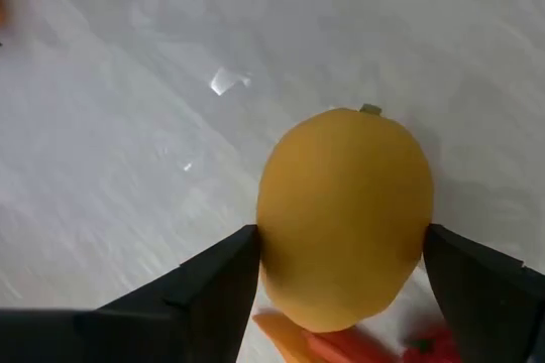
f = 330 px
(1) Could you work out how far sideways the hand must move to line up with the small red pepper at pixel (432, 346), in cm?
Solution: Roughly 3.5cm right for the small red pepper at pixel (432, 346).
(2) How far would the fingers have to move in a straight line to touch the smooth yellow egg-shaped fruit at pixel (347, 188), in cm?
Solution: Around 2.6cm, I'd say.
